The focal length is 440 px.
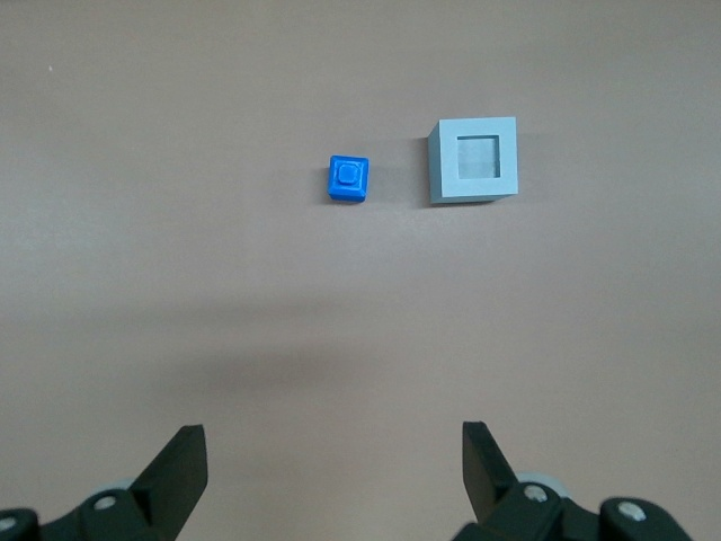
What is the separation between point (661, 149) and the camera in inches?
23.18

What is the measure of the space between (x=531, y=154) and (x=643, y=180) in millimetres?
162

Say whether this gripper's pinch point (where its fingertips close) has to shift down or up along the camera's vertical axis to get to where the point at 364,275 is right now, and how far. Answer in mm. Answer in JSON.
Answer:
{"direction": "up", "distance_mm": 47}

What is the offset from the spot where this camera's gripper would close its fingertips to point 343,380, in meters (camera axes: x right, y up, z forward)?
(-0.021, -0.096, 0.439)

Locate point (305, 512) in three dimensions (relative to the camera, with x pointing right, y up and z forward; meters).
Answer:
(-0.083, -0.337, 0.603)

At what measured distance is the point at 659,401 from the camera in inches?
23.90

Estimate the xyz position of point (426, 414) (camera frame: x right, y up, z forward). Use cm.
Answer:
(8.4, -19.8, 59.9)

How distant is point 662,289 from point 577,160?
0.710 feet

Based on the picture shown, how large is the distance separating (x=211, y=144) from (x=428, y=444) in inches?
19.81

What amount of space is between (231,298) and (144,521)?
0.50 meters

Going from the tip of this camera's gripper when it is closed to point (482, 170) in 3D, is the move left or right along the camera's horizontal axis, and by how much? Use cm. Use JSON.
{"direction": "right", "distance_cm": 14.9}

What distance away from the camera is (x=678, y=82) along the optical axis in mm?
585

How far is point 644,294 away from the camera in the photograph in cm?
59.9

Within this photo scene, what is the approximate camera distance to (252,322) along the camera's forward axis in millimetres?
587

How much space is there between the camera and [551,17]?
22.67 inches

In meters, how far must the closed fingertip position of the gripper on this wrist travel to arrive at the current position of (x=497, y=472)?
0.07

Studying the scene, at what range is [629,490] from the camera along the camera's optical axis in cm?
61.3

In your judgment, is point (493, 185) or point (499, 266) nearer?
point (493, 185)

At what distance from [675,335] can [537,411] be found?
0.726ft

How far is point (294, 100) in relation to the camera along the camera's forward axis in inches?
22.59

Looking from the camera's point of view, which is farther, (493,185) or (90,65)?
(90,65)

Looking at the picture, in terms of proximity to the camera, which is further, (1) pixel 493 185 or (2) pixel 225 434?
(2) pixel 225 434

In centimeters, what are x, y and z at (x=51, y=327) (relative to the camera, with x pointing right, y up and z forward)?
(-42.4, -7.6, 57.9)

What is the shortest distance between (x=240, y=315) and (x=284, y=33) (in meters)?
0.38

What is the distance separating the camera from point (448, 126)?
50.2cm
